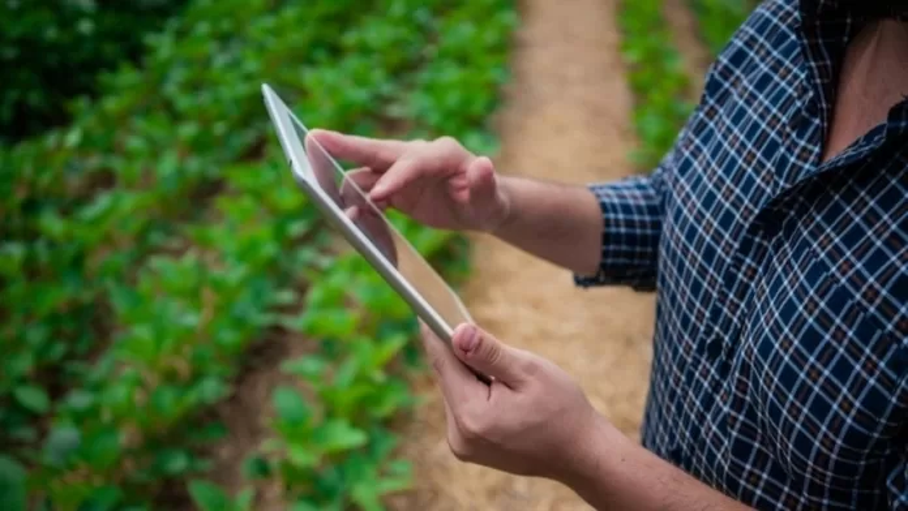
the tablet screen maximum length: 0.194 m
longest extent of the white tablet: 0.209 m
